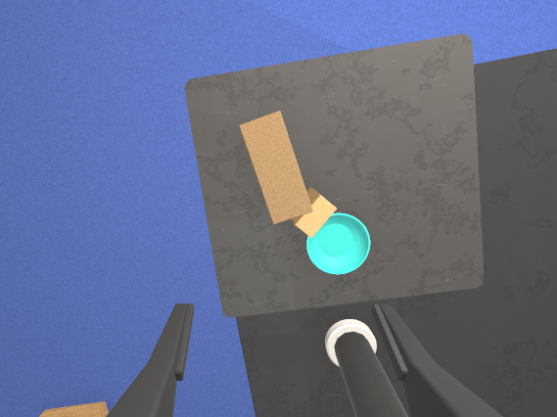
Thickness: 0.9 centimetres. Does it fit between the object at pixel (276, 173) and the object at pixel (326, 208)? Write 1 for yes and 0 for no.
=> 0
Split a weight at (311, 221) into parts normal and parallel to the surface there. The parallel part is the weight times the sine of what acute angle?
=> Approx. 0 degrees
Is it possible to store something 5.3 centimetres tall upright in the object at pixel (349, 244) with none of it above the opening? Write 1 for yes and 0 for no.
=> 0
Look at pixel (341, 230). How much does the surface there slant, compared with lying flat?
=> Approx. 1 degree
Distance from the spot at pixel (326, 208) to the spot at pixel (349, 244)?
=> Approx. 14.9 centimetres
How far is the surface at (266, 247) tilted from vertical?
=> Approx. 90 degrees
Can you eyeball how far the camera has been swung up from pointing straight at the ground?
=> Approx. 10 degrees
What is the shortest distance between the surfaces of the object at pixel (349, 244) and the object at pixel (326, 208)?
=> Approx. 1.0 centimetres
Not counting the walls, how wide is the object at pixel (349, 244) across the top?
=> Approx. 10.1 centimetres
